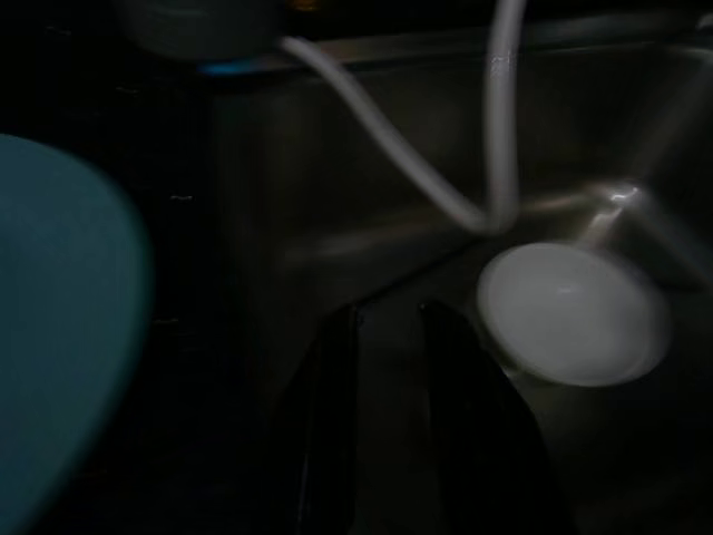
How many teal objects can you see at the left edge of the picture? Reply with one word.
One
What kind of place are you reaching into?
A metal sink
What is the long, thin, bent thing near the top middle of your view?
A pale hose or cord
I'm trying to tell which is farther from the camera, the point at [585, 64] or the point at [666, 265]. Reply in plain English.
It would be the point at [666, 265].
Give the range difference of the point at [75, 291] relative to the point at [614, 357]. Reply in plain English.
-23.8cm.
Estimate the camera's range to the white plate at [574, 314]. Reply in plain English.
I'd say 43.2cm.
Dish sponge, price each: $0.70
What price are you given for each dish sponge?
Each dish sponge costs $0.70.
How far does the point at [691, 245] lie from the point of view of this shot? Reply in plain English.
47.7cm.
